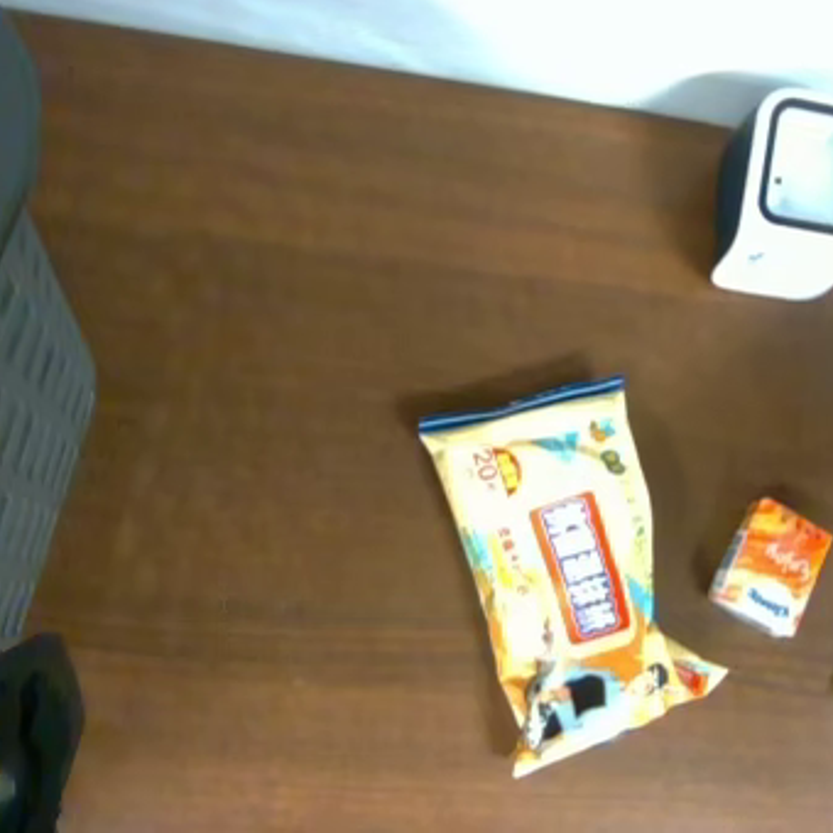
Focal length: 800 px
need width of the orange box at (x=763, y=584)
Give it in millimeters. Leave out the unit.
58
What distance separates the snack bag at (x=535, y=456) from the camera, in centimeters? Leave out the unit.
50.0
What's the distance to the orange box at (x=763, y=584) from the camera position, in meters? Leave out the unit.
0.514
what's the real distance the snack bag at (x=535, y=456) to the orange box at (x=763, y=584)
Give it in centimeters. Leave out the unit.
17.1
